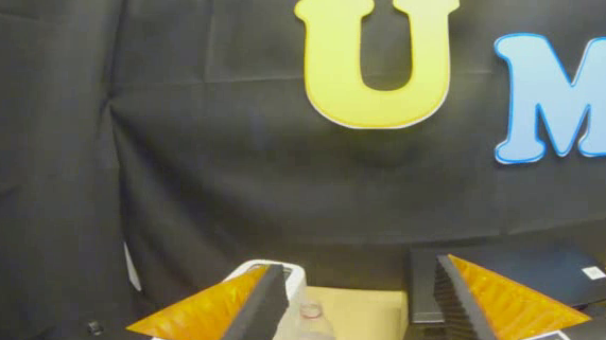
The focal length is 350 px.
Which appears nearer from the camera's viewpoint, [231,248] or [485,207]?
[485,207]

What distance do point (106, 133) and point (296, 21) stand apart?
566mm

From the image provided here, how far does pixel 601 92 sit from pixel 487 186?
1.216 feet

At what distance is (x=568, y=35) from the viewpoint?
1.710 feet

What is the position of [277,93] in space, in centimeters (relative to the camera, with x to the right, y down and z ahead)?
(-5.7, -18.5, 71.3)

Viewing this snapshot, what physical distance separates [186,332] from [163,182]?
31.57 inches

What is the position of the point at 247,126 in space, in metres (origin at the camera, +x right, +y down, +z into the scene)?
(-0.124, -0.106, 0.743)

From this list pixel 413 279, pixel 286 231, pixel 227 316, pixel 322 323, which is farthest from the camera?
pixel 286 231

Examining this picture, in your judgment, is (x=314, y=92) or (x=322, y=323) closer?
(x=322, y=323)

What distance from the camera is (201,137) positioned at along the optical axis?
77.2cm

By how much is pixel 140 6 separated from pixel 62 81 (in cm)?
31.6

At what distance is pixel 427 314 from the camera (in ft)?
1.355

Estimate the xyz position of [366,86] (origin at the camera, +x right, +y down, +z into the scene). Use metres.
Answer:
(0.131, -0.196, 0.672)

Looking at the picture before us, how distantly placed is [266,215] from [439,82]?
0.508 meters

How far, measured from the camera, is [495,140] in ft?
2.061

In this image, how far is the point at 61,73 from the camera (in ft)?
1.954

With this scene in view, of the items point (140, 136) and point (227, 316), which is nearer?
point (227, 316)

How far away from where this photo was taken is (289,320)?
542 mm

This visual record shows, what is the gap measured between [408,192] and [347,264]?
24.7 centimetres

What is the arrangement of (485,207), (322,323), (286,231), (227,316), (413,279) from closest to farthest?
(227,316), (322,323), (413,279), (485,207), (286,231)

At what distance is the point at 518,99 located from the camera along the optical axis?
589mm

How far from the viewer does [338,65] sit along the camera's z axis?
0.666 metres

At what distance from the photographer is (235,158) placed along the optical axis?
0.767 metres
